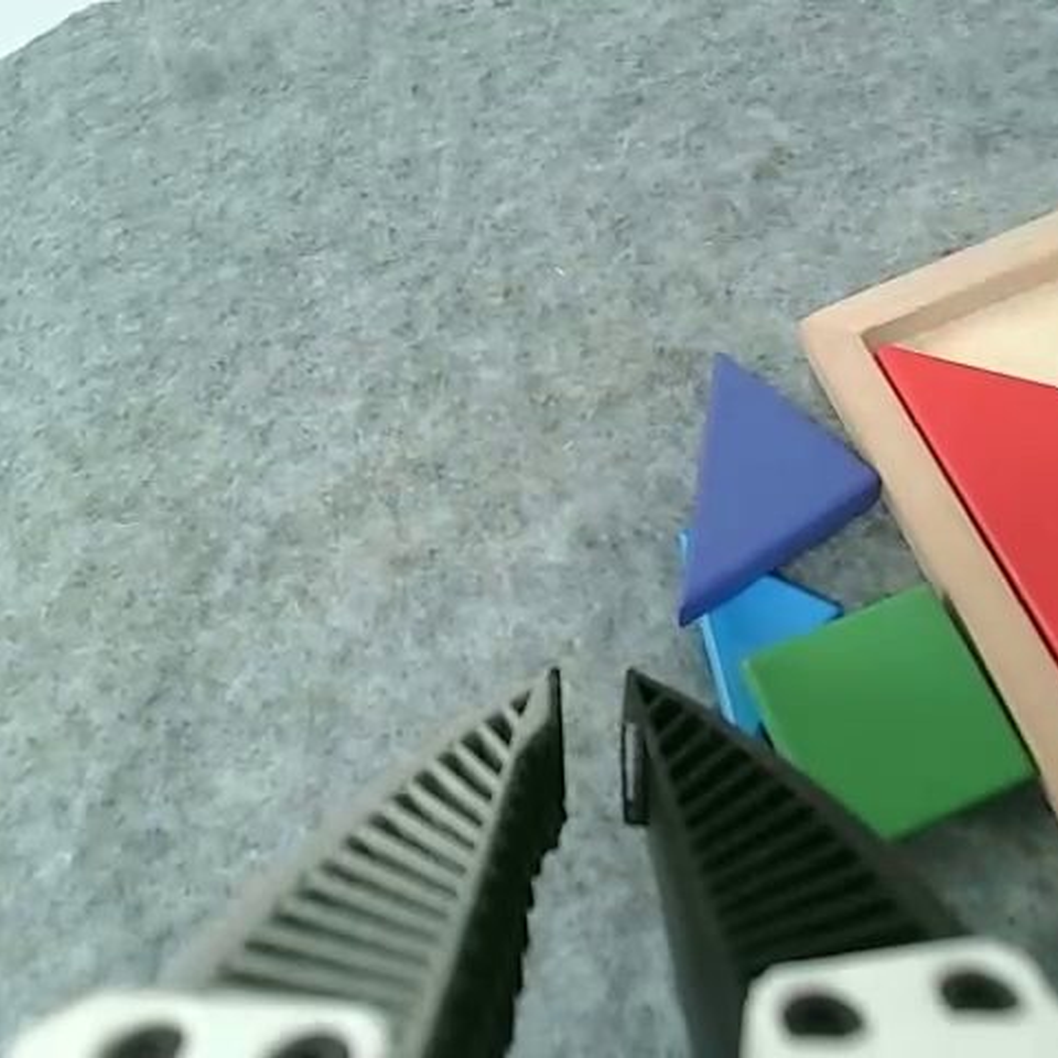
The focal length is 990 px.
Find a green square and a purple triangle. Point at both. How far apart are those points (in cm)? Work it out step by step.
Green square: pixel (889, 710), depth ≈ 16.2 cm
Purple triangle: pixel (768, 477), depth ≈ 19.2 cm
Difference in the image plane ≈ 4.3 cm
Depth difference = 19.2 - 16.2 = 3.0 cm
Total distance = √(difference in the image plane² + depth difference²) = √(4.3² + 3.0²) = 5.2 cm
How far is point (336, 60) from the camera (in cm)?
31.3
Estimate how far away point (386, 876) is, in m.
0.092
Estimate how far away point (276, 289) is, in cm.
26.7
